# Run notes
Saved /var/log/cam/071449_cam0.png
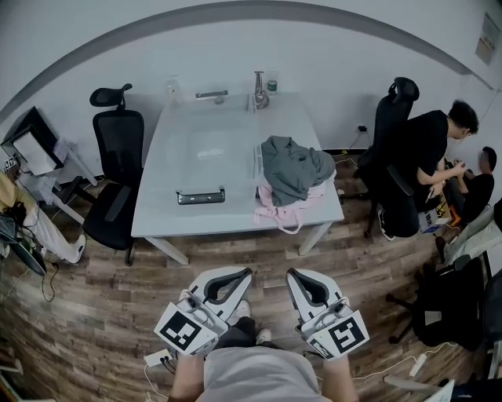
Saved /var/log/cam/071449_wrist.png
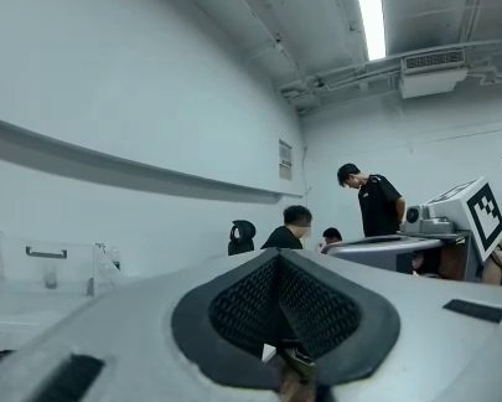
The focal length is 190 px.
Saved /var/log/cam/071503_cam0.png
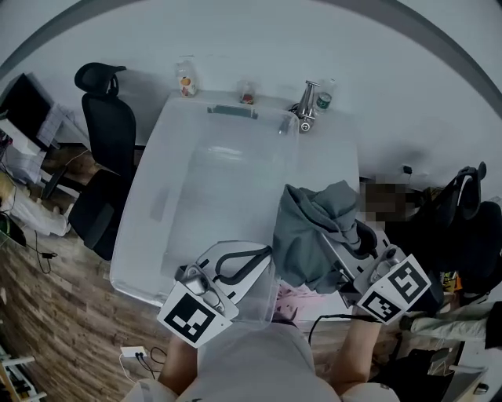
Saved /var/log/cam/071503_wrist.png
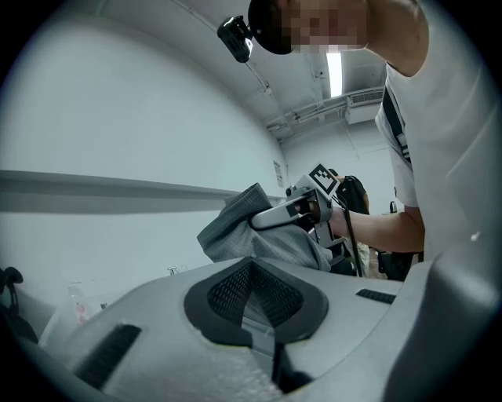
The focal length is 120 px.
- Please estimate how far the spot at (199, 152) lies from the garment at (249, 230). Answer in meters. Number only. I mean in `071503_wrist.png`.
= 0.86
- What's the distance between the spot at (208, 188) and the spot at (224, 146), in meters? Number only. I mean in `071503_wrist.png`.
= 0.50
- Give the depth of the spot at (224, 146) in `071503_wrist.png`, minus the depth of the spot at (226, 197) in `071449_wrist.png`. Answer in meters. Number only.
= -0.76
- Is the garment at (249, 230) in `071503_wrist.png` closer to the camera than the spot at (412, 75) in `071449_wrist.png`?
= yes
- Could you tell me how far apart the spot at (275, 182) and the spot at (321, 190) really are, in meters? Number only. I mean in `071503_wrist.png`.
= 1.92
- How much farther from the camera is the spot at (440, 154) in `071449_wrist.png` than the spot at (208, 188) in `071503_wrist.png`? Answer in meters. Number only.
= 0.97
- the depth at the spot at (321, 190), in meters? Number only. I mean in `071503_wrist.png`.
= 0.19
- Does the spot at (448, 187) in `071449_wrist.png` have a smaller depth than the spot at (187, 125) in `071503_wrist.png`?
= no
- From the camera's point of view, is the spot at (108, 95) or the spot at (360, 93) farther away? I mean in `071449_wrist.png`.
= spot at (360, 93)
